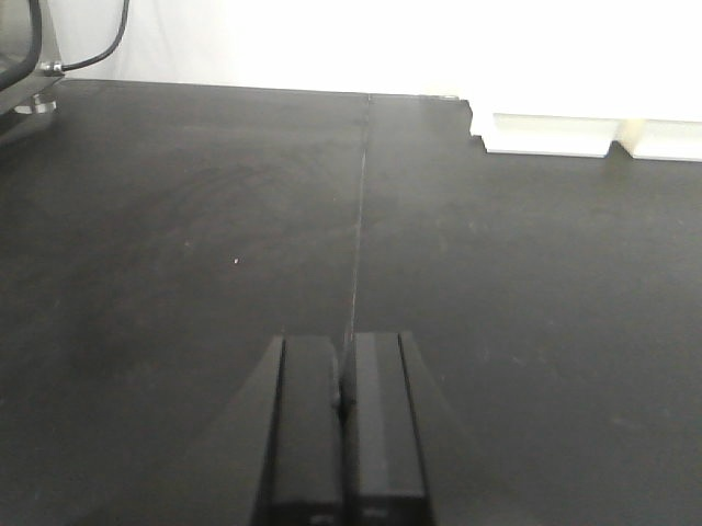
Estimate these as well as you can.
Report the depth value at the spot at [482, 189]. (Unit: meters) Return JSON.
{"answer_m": 0.531}

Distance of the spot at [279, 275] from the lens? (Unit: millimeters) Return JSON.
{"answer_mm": 403}

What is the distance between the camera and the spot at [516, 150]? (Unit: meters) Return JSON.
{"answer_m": 0.607}

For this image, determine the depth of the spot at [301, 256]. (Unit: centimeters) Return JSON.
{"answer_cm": 42.3}

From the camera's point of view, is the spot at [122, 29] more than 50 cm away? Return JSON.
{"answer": true}

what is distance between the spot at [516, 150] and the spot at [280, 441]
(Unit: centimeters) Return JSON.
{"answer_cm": 57.9}

